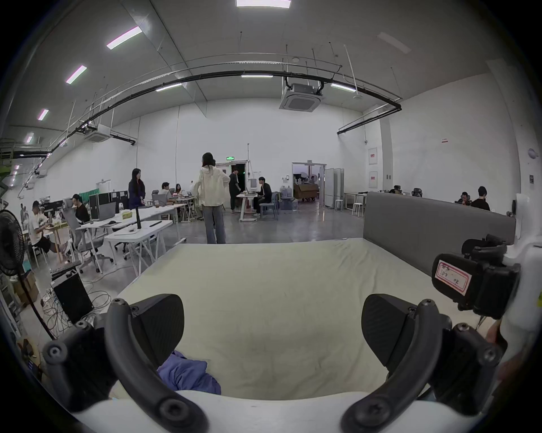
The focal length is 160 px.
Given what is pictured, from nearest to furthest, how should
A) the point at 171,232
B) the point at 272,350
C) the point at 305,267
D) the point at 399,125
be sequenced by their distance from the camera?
1. the point at 272,350
2. the point at 305,267
3. the point at 171,232
4. the point at 399,125

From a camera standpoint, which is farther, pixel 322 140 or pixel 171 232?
pixel 322 140

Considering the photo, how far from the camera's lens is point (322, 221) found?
464.0 centimetres

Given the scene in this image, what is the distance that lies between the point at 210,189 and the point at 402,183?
7963mm

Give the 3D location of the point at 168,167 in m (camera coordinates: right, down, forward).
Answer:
(-4.841, -2.370, 6.389)

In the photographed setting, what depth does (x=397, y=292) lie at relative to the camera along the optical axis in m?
0.650

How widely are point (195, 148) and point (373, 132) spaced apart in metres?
8.718

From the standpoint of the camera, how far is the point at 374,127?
6.240m

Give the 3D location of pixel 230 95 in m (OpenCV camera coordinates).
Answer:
(-1.869, -5.525, 5.807)

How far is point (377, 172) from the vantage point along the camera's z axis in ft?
21.716

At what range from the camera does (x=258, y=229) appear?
383.8 centimetres

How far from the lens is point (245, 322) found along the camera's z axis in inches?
23.02

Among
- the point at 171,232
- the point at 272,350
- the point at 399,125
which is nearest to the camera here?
the point at 272,350

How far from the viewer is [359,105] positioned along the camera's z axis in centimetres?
593.6

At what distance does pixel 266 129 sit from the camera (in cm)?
662.7

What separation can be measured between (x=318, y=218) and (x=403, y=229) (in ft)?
13.205

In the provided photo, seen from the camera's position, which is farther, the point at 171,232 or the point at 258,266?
the point at 171,232

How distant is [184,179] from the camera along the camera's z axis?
6621 mm

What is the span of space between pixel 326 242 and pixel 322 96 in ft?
12.184

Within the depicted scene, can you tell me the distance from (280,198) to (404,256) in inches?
224.89

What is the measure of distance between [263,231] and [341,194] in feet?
14.319

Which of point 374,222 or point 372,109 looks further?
point 372,109

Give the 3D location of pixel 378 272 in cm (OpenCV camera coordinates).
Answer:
(72.4, 37.6, 88.6)
